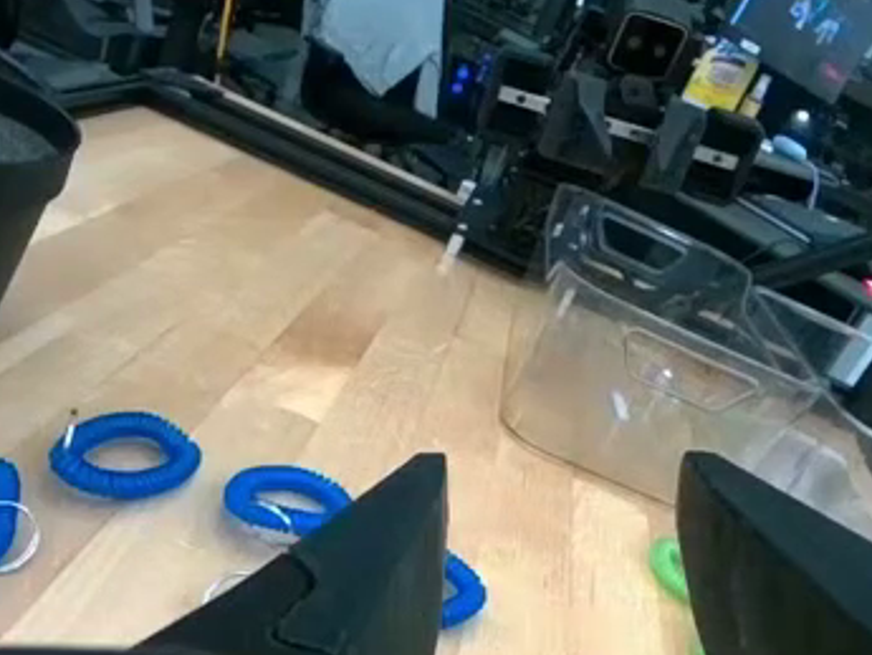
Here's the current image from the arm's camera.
From the end effector fingertips to the blue coil at (122, 426) it is 26.9 centimetres.
Compared with the fingertips, the blue coiled keychain at (269, 479) sits off to the side by 9.5 centimetres left.
Along where the gripper points, the separation between its tips and the blue coiled keychain at (269, 479) is 20.6 centimetres.
